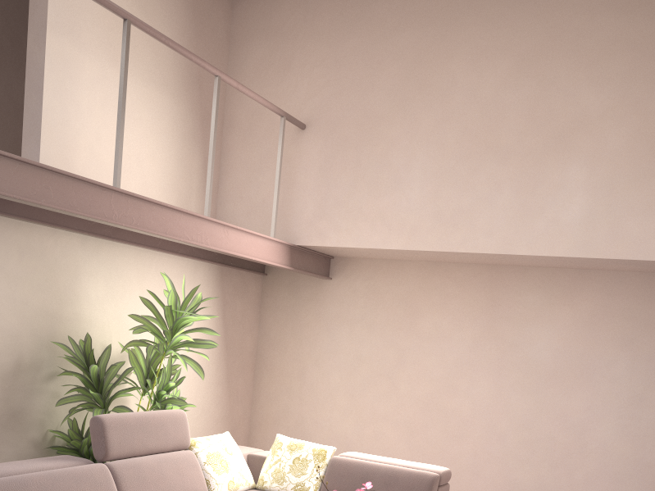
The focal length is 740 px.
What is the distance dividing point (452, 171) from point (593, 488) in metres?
2.69

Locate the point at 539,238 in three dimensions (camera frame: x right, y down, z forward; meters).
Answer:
(1.51, -0.04, 5.43)

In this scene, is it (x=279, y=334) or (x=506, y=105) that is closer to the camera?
(x=506, y=105)

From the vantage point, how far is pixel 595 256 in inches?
206

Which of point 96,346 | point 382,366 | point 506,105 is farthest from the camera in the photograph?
point 382,366

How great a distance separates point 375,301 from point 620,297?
6.78 ft

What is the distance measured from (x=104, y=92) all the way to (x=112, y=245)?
3.41ft

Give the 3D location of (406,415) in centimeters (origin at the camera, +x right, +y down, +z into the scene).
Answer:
(69, 147, 636)

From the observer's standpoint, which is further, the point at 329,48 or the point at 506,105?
the point at 329,48

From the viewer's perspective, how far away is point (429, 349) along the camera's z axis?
251 inches

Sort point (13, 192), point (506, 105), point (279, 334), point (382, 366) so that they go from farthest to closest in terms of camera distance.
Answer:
point (279, 334) → point (382, 366) → point (506, 105) → point (13, 192)

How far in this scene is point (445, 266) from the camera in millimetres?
6423

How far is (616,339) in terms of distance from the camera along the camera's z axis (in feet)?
18.7

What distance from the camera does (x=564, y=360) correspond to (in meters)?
5.84

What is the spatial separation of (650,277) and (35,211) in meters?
4.37

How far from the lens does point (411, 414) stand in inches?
250

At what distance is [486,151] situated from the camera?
5711 mm

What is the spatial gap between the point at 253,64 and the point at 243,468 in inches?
138

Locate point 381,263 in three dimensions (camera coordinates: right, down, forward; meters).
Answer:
(0.48, 0.16, 6.70)

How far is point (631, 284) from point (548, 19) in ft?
6.53

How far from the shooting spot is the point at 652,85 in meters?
5.26

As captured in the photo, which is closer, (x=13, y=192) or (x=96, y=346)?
(x=13, y=192)

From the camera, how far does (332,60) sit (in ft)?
21.1
